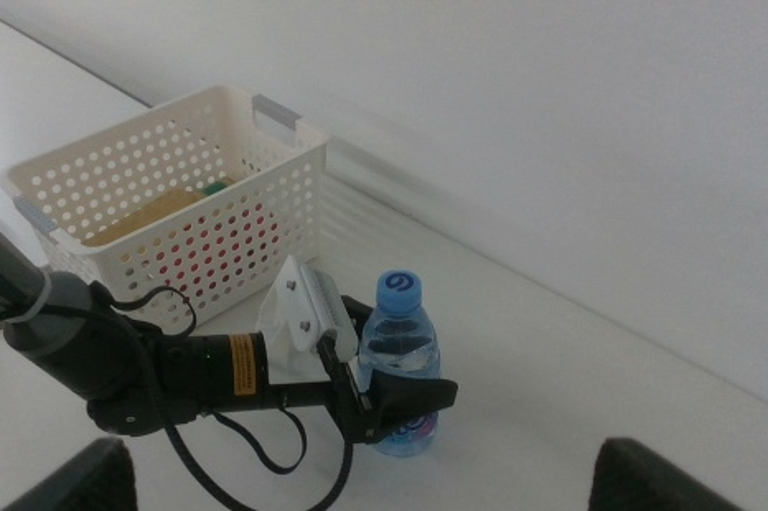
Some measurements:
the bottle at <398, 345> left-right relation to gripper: Right.
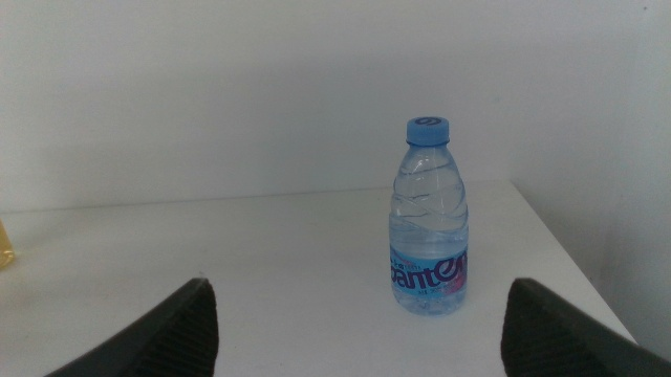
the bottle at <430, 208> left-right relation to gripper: Right.
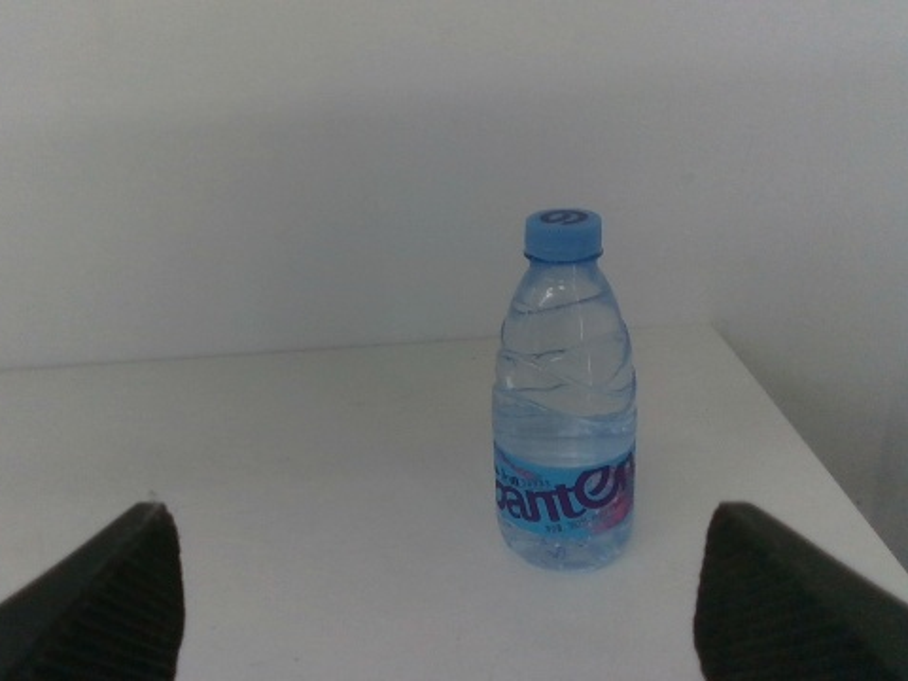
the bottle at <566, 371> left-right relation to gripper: Right.
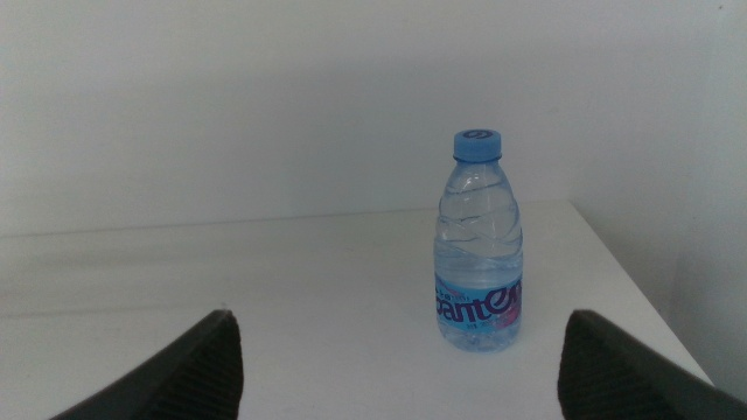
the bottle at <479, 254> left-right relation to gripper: Right.
